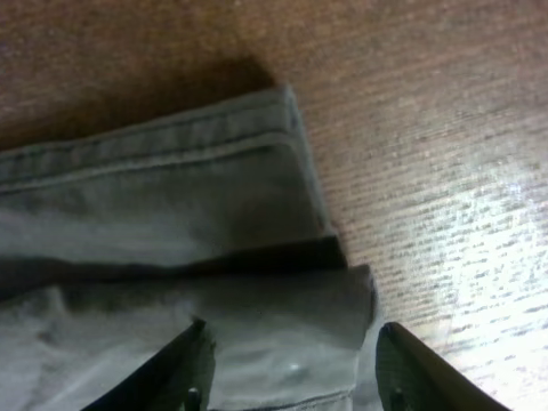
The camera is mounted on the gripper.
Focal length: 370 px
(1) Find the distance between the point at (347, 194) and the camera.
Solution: roughly 3.9 inches
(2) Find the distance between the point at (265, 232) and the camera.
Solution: roughly 3.9 inches
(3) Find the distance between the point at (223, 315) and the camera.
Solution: roughly 4.0 inches
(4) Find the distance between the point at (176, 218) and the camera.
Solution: roughly 3.8 inches
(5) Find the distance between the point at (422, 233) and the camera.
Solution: roughly 4.1 inches
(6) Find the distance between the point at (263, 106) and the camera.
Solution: roughly 3.4 inches
